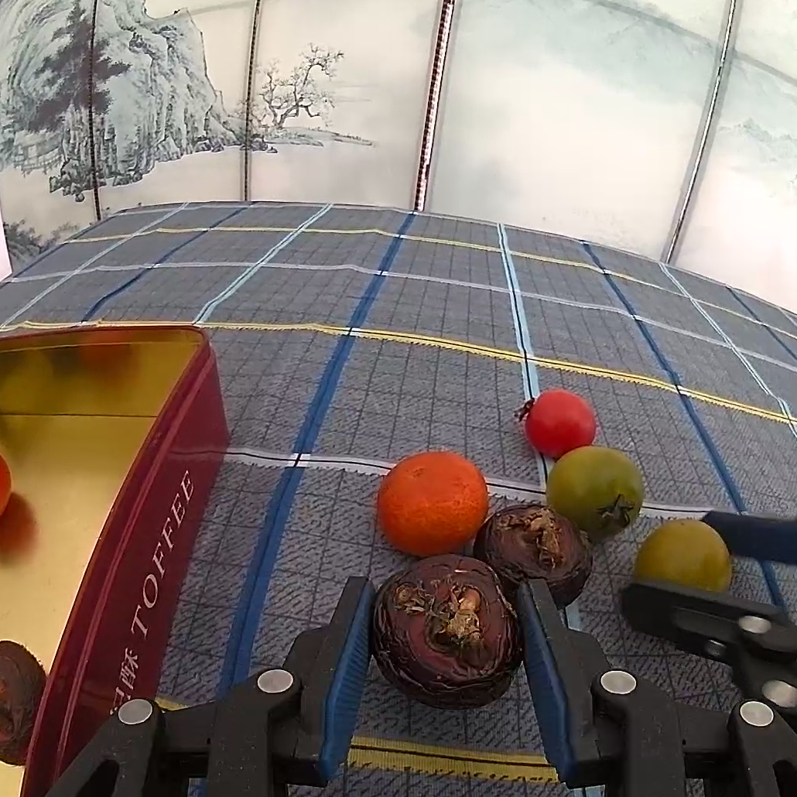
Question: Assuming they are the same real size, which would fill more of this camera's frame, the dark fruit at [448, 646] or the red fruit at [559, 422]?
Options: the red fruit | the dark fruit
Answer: the dark fruit

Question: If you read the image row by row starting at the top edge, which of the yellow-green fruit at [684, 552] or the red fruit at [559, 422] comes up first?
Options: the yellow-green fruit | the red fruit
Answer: the red fruit

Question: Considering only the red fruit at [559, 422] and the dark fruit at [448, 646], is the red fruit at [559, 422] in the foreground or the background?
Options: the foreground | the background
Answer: the background

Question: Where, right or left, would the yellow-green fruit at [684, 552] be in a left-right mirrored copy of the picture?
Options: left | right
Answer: left

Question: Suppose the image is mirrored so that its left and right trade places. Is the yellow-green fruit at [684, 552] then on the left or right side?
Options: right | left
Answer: left

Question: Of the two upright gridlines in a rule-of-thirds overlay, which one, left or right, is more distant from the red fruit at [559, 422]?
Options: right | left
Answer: left

